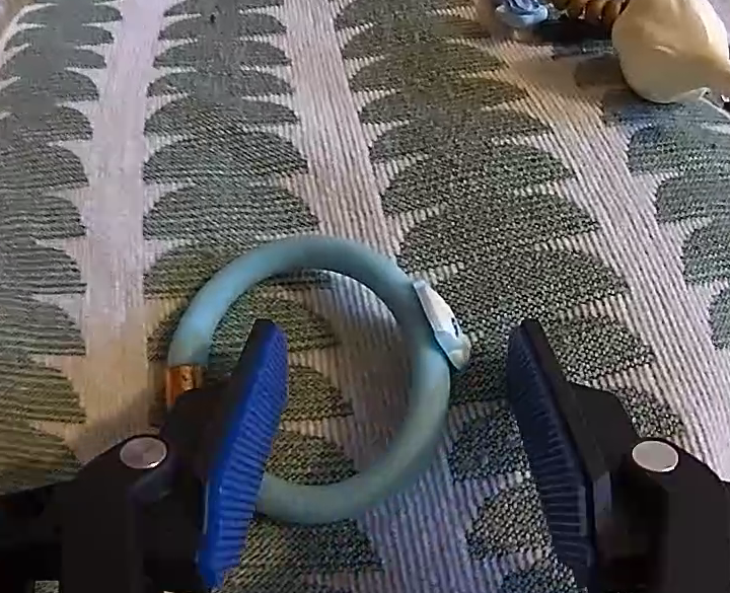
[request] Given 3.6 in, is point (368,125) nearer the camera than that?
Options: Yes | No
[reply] No
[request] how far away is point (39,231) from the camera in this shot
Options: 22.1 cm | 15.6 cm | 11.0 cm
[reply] 15.6 cm
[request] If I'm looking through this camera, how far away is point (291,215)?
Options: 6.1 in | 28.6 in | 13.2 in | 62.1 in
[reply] 6.1 in
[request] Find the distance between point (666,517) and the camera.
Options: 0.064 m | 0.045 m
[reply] 0.064 m
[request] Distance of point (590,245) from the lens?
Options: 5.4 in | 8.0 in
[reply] 5.4 in
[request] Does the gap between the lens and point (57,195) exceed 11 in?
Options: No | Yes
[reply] No
